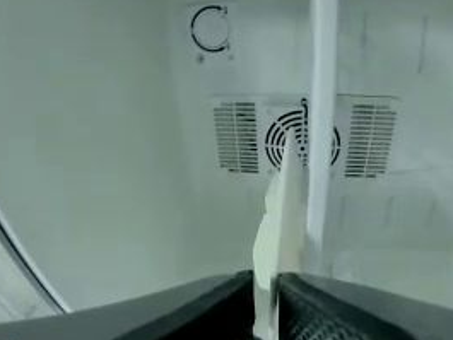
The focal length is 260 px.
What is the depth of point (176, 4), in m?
0.253
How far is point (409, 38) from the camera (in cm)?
23.5
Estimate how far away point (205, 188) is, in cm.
34.9
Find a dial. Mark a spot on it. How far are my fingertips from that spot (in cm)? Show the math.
Where the fingertips would meet: at (240, 268), depth ≈ 10.7 cm
Dial: at (211, 26), depth ≈ 26.2 cm
Forward = object depth - fingertip depth = 26.2 - 10.7 = 15.5 cm
Right of the fingertips ≈ -4.2 cm
Down from the fingertips ≈ -18.4 cm
Total distance = √(forward² + right² + down²) = √(15.5² + (-4.2)² + (-18.4)²) = 24.4 cm
